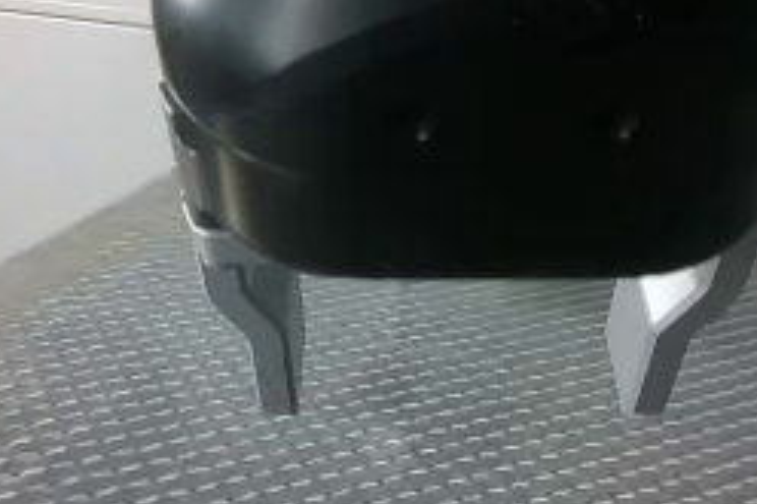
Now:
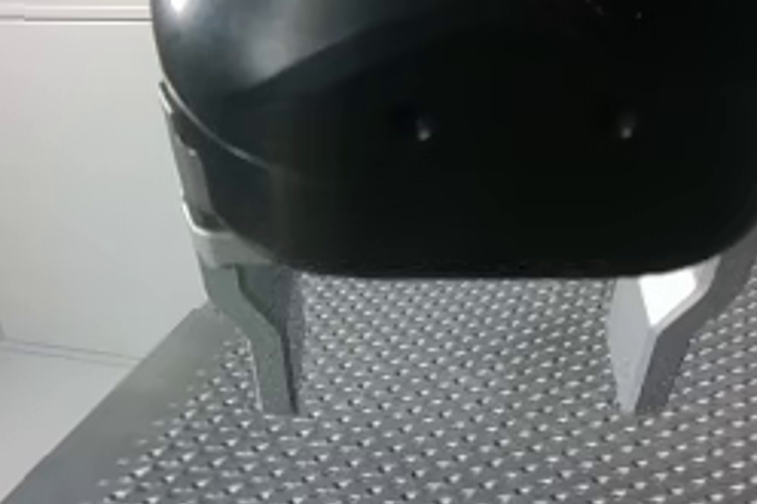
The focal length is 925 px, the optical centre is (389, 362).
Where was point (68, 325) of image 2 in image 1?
out of view
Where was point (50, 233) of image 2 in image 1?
out of view
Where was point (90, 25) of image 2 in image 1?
out of view
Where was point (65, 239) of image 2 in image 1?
out of view
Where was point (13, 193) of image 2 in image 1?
out of view
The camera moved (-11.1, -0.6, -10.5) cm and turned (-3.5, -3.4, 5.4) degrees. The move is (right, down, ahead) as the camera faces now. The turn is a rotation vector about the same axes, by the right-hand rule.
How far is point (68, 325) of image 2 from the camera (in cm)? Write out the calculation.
Same point in image 1: out of view, so can't triangulate
Depth by eye ~ 195.7 cm
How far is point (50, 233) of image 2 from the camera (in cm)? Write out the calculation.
Same point in image 1: out of view, so can't triangulate
Depth by eye ~ 182.8 cm
